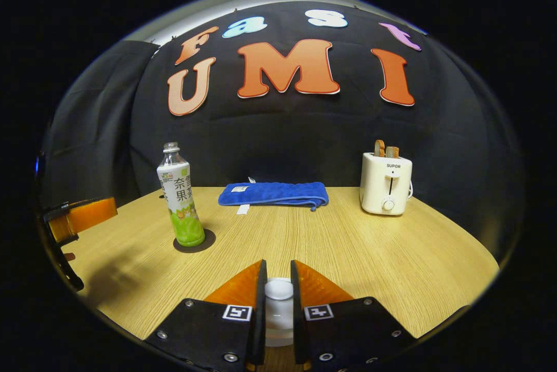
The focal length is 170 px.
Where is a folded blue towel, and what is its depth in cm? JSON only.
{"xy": [275, 193], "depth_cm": 52.4}
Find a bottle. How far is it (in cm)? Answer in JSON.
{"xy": [179, 199], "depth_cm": 24.4}
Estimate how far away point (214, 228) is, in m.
0.363
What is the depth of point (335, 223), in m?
0.364
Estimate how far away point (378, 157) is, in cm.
36.3
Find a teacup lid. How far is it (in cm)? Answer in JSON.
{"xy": [278, 290], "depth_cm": 9.4}
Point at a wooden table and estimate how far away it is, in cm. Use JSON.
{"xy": [357, 248], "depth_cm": 25.9}
